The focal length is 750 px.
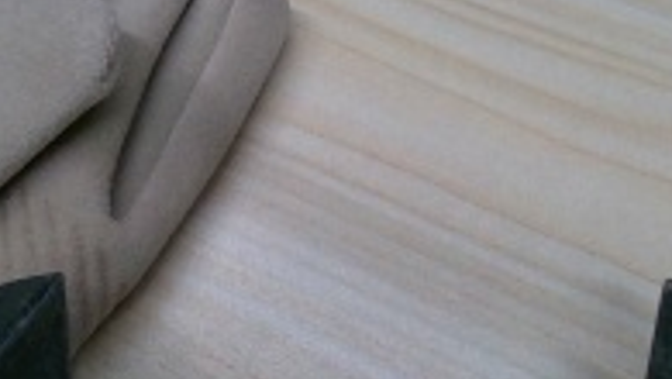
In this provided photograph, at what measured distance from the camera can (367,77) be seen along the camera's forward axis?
0.455ft

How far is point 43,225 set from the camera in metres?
0.095

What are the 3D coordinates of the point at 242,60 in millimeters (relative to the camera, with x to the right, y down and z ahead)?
(-16, -22, 133)

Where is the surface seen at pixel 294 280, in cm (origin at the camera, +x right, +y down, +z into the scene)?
(-0.6, 1.4, 11.5)

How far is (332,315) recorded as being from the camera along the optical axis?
0.112m

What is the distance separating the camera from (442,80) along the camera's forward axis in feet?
0.457

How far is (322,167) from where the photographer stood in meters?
0.127

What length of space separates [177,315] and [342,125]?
0.045m

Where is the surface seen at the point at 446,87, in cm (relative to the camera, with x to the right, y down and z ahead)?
(1.9, -1.8, 13.8)

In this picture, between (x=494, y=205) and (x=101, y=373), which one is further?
(x=494, y=205)

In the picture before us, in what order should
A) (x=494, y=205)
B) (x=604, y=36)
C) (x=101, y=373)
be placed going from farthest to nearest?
(x=604, y=36), (x=494, y=205), (x=101, y=373)

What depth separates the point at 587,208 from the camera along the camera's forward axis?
4.95 inches

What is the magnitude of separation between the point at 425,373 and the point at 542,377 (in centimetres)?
1.7

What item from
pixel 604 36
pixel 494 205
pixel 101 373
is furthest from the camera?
pixel 604 36

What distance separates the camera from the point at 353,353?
109mm

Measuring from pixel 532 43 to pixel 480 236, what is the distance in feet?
0.145

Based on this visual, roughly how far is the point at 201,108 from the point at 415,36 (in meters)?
0.044

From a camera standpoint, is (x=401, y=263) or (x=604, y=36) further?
(x=604, y=36)

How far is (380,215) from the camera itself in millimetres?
123

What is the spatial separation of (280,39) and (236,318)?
0.055m

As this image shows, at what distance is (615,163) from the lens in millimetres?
131

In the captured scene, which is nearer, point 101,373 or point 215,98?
point 101,373
